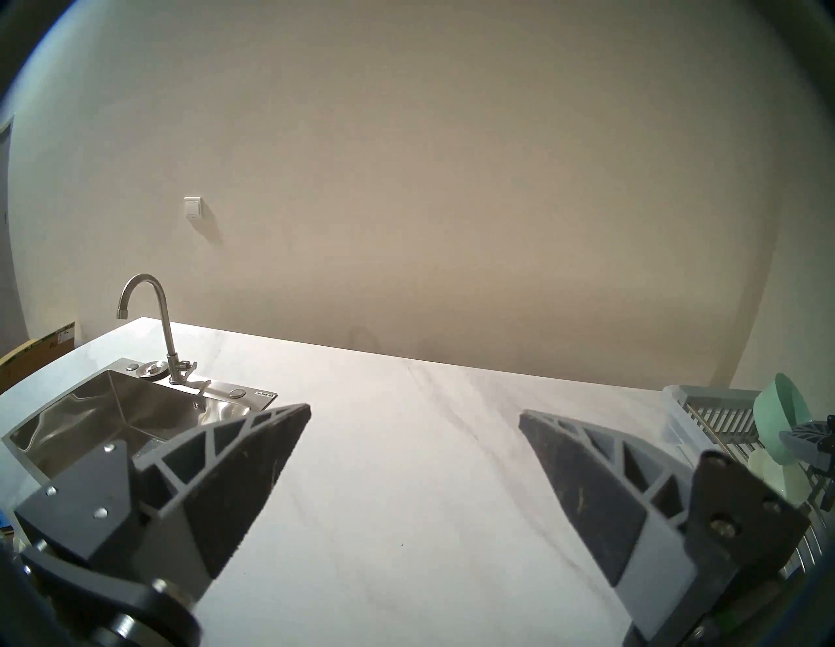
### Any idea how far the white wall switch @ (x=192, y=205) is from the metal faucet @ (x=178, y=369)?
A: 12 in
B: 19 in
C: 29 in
C

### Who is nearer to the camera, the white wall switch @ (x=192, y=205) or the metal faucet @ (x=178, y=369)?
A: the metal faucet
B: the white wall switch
A

